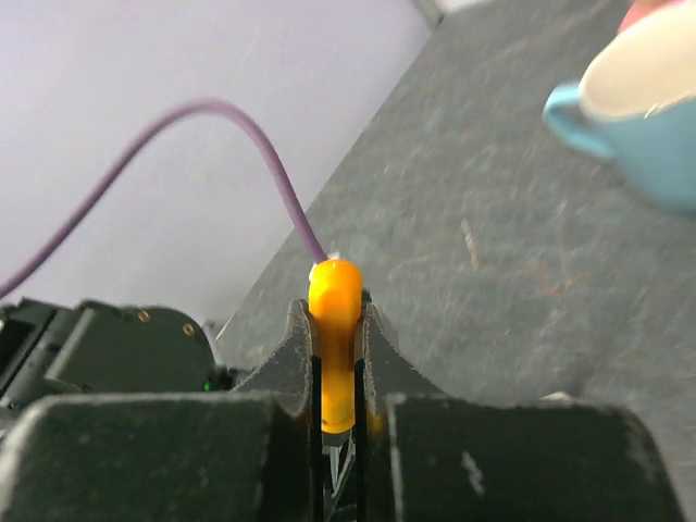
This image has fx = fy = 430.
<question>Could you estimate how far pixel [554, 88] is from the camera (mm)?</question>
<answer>~445 mm.</answer>
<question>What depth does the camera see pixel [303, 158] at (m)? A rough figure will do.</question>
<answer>~0.78 m.</answer>
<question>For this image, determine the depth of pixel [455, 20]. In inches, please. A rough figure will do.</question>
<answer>~28 in.</answer>
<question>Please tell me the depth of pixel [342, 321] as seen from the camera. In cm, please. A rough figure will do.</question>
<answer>~12 cm.</answer>
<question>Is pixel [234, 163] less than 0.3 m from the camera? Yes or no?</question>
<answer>No.</answer>
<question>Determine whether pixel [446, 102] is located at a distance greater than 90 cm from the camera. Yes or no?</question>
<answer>No.</answer>
